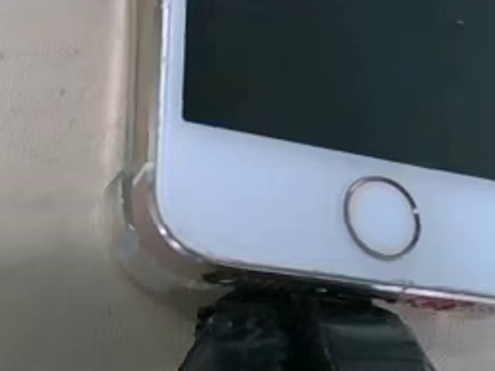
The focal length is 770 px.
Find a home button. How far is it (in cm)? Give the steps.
Pixel: (381, 215)
Endpoints: (362, 178), (401, 256)
Span in pixels = √((401 - 362)² + (256 - 178)²) = 87 px
Physical span ≈ 1.0 cm
Distance from the camera = focal length × physical span / span in pixels = 770 × 1.0 / 87 = 8.9 cm
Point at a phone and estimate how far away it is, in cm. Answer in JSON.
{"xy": [339, 118], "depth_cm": 9.3}
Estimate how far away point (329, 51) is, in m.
0.095
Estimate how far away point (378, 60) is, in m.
0.097
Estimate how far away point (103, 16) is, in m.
0.096
